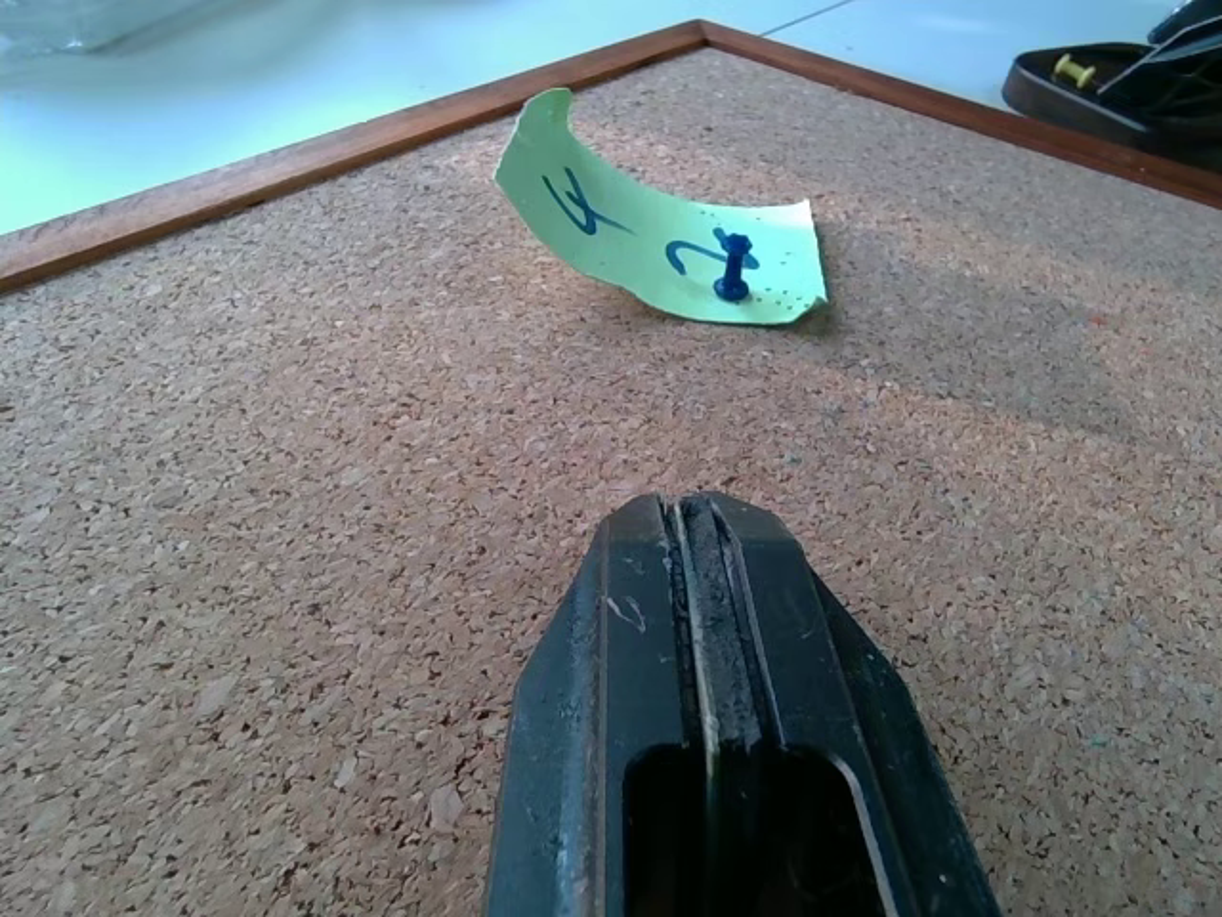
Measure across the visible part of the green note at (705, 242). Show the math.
Physical size ~ 7.3 cm
Endpoints: (506, 150), (825, 298)
Size in pixels = sqrt((825 - 506)**2 + (298 - 150)**2) = 352 px
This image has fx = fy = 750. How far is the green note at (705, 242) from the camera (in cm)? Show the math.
Depth = focal length * physical size / size in pixels = 750 * 7.3 / 352 = 15.6 cm
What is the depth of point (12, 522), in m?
0.11
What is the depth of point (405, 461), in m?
0.12
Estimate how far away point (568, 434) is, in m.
0.13
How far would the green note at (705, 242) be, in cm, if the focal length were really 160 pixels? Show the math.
Depth = focal length * physical size / size in pixels = 160 * 7.3 / 352 = 3.3 cm
